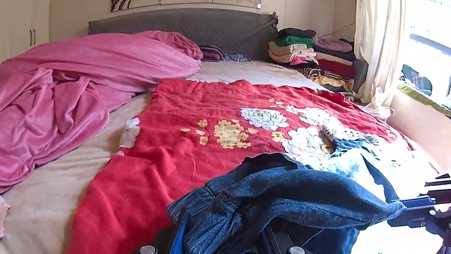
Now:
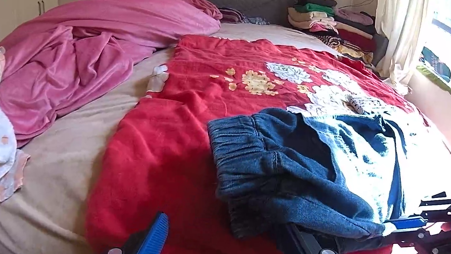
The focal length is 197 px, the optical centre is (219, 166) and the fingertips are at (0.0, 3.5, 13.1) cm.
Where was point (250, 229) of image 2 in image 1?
out of view
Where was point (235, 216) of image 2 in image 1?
out of view
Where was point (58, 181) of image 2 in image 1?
[35, 239]
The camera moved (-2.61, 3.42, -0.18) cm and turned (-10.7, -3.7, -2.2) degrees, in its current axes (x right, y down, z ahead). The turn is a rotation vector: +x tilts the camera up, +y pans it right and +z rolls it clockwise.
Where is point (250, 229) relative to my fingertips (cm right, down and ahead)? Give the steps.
Match in image 1: out of view, so can't triangulate
Depth by eye ≈ 13.5 cm
Right of the camera ≈ 2.2 cm
Down from the camera ≈ 4.5 cm
From the fingertips = (right, down, depth) - fingertips = (2.2, 4.5, 13.5) - (0.0, 3.5, 13.1) = (2.2, 1.0, 0.4) cm
Would the fingertips close on that exact spot? maybe
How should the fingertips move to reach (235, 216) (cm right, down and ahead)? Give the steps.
Match in image 1: out of view, so can't triangulate
Depth by eye ≈ 13.8 cm
Right of the camera = (x - centre x) · depth / focal length = (235 - 219) · 13.8 / 197 = 1.1 cm
Down from the camera = (y - centre y) · depth / focal length = (216 - 166) · 13.8 / 197 = 3.5 cm
From the fingertips = (right, down, depth) - fingertips = (1.1, 3.5, 13.8) - (0.0, 3.5, 13.1) = (1.1, 0.0, 0.7) cm
Would the fingertips close on that exact spot? maybe
